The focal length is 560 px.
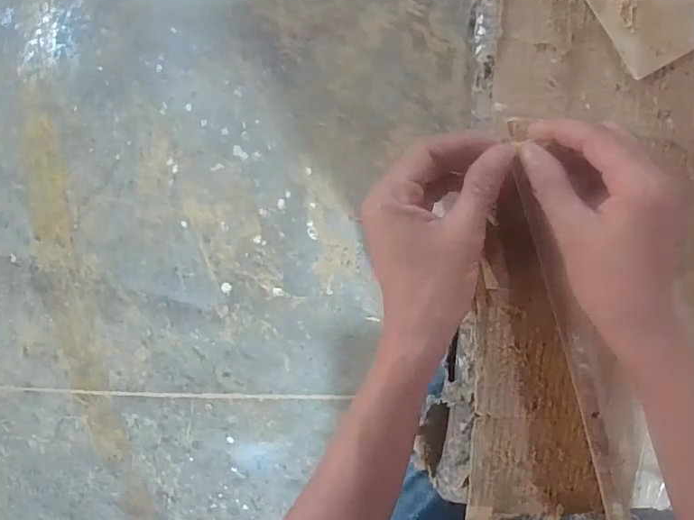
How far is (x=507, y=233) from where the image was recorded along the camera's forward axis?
36.7 cm

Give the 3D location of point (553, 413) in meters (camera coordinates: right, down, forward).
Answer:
(0.160, 0.120, 0.403)

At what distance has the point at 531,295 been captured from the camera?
1.232 ft

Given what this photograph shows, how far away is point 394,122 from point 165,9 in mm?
564

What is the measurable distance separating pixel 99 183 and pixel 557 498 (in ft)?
3.840

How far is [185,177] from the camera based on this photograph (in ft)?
3.839

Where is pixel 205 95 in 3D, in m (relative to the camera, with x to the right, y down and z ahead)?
(-0.305, -0.343, 1.106)

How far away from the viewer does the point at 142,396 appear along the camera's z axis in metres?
1.382

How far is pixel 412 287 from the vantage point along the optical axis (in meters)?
0.311

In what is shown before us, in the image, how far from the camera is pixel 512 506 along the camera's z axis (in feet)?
1.416

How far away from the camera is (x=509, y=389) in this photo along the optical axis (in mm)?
400

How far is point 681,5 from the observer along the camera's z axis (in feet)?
0.947

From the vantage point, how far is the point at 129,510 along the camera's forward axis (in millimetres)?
1577

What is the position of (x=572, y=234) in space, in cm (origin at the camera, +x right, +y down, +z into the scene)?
(12.5, -1.6, 29.2)
